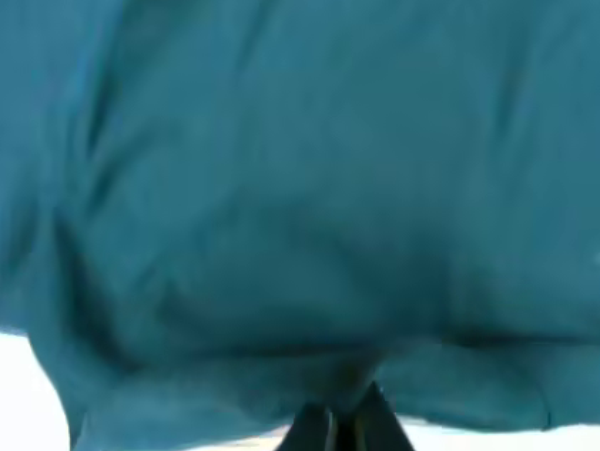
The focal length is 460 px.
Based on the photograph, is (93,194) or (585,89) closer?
(93,194)

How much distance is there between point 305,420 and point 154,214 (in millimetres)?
153

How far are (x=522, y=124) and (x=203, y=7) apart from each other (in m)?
0.179

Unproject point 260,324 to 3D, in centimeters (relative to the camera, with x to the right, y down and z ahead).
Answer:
(-1.8, 4.7, 22.2)

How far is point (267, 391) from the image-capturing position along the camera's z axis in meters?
0.220

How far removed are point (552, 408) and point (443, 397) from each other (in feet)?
0.262

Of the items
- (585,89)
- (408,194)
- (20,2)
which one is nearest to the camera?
(20,2)

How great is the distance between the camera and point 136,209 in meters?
0.206

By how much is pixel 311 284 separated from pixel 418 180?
0.078 metres

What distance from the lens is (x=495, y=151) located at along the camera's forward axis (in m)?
0.249

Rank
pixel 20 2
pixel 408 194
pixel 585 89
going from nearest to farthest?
1. pixel 20 2
2. pixel 408 194
3. pixel 585 89

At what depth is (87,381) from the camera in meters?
0.203

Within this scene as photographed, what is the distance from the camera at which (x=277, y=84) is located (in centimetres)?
21.9

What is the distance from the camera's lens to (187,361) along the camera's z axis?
0.706 feet

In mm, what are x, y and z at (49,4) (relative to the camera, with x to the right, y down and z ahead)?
(-99, -88, 197)

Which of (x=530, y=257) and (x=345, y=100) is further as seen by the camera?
(x=530, y=257)

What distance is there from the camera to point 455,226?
0.243m

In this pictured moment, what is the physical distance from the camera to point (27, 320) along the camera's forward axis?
19.5cm

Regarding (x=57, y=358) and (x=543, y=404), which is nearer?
(x=57, y=358)

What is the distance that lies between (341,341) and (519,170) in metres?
0.140

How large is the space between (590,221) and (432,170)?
116 mm

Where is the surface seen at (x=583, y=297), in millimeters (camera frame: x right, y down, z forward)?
(175, 44, 266)

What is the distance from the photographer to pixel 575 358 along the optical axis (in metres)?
0.269
